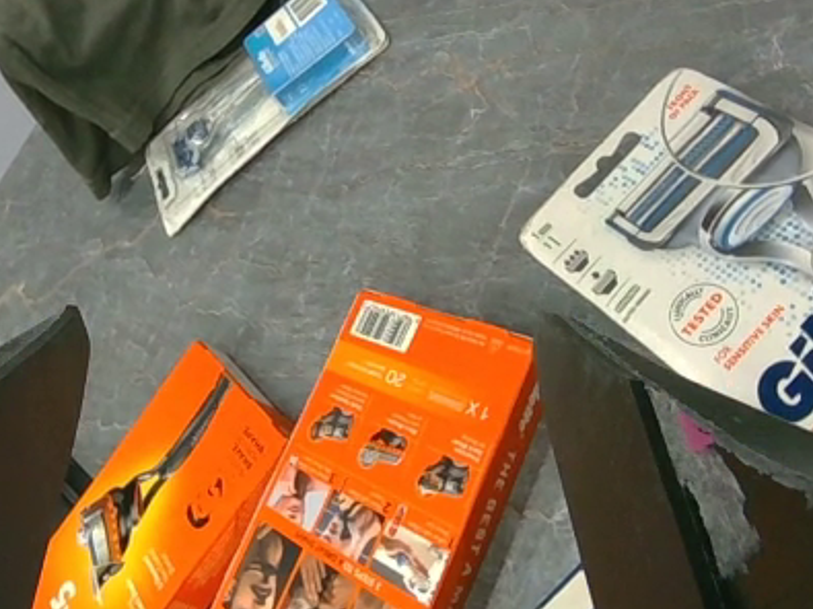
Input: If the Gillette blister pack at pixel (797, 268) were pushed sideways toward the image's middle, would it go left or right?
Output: left
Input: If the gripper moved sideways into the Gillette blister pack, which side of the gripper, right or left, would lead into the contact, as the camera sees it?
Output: right
